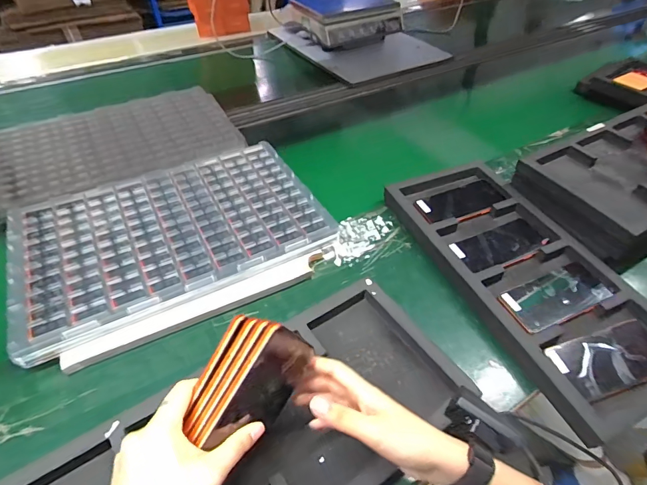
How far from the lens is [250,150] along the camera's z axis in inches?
31.50

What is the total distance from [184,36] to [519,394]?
2494mm

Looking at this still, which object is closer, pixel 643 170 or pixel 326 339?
pixel 326 339

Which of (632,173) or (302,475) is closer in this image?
(302,475)

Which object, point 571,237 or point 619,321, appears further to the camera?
point 571,237

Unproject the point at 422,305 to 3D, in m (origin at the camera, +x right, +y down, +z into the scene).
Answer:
(0.153, 0.096, 0.602)

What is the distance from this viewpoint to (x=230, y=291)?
0.579 meters

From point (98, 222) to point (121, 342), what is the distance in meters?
0.233

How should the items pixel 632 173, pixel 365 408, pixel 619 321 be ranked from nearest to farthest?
pixel 365 408
pixel 619 321
pixel 632 173

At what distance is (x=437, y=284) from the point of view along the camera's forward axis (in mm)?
614

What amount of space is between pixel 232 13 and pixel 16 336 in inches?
53.65

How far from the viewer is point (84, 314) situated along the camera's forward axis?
53.1 cm

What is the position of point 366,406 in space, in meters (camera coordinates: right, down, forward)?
(0.041, 0.155, 0.374)

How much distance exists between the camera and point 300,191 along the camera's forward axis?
2.329ft

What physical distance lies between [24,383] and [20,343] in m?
0.053

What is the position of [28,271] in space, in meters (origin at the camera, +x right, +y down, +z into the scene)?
(-0.413, 0.041, 0.584)

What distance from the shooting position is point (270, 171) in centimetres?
75.6

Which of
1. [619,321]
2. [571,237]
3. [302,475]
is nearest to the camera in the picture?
[302,475]

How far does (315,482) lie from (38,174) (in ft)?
2.389

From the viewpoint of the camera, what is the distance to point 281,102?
41.39 inches

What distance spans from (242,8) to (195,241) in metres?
1.227

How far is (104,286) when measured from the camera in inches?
22.26

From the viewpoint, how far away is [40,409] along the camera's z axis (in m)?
0.491
